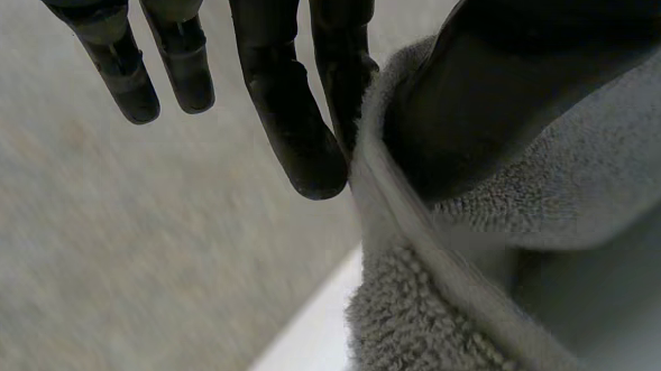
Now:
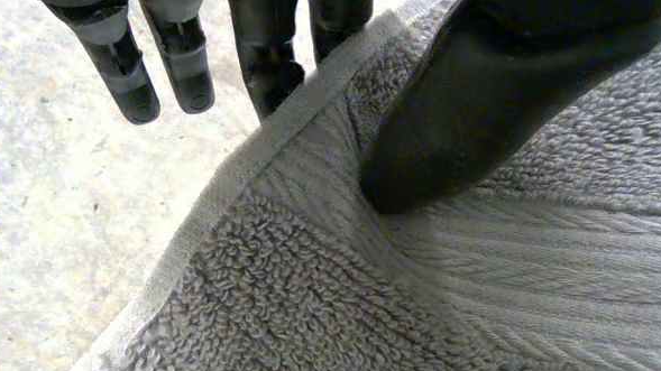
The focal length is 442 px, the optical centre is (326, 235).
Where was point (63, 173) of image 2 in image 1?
[238, 244]
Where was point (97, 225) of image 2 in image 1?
[258, 281]
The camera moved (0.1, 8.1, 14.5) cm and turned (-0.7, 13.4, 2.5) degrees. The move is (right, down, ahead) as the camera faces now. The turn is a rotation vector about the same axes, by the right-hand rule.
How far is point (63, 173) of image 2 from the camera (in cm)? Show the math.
Match in image 1: (238, 244)
Lens distortion: small
With the camera's turn undone = (238, 244) rotated by (0.7, -13.4, -2.5) degrees = (124, 246)
Shift in y = 246 - 173 = 73 px
Pixels from centre = 246 - 235 = 11 px
Depth = (focal length × move down - pixels from centre × move ahead) / shift = (442 × 8.1 - 11 × 14.5) / 73 = (3580.2 - 159.5) / 73 = 3420.7 / 73 = 46.9 cm
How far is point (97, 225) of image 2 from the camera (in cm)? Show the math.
Match in image 1: (258, 281)
Lens distortion: small
With the camera's turn undone = (258, 281) rotated by (0.7, -13.4, -2.5) degrees = (148, 284)
Shift in y = 284 - 225 = 59 px
Pixels from centre = 284 - 235 = 49 px
Depth = (focal length × move down - pixels from centre × move ahead) / shift = (442 × 8.1 - 49 × 14.5) / 59 = (3580.2 - 710.5) / 59 = 2869.7 / 59 = 48.6 cm
